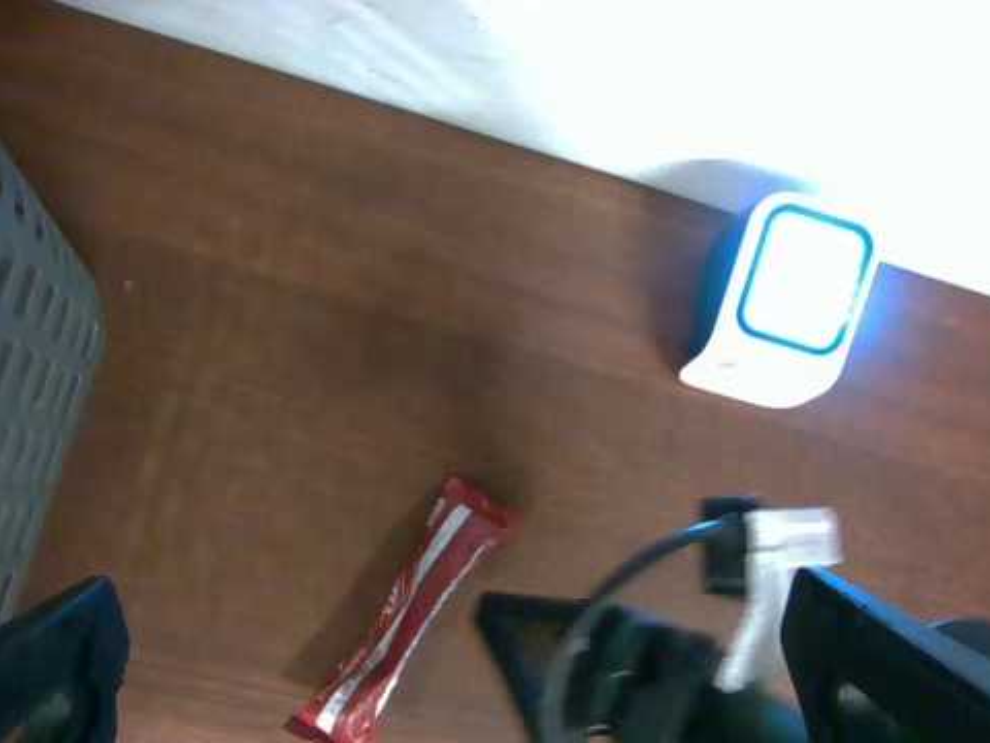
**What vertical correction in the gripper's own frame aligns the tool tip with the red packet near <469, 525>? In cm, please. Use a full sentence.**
In the end effector's frame, the vertical correction needed to align with the red packet near <469, 525> is 21.1 centimeters down.

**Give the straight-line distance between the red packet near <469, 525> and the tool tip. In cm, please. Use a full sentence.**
From the fingertips, the distance to the red packet near <469, 525> comes to 35.2 centimeters.

